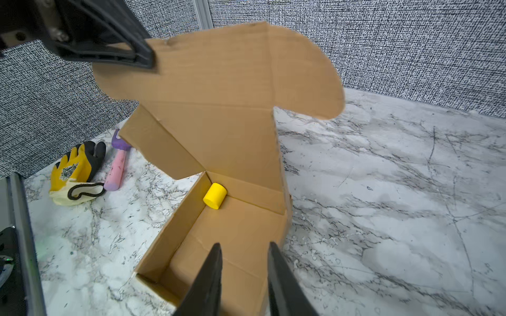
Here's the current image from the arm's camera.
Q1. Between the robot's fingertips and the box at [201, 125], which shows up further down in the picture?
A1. In the picture, the robot's fingertips appear further down.

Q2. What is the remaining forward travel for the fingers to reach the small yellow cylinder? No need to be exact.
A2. Along the tool axis, the small yellow cylinder sits beyond the tool tip by 0.16 meters.

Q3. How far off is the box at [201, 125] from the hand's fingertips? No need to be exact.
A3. The box lies roughly 0.11 meters from the fingertips.

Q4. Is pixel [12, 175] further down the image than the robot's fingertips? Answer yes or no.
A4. No.

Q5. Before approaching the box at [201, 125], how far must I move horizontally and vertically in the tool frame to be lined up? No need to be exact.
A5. The alignment correction needed for the box at [201, 125] in the gripper frame is 0.04 meters to the left and 0.03 meters up.

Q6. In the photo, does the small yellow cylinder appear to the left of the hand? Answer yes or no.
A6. yes

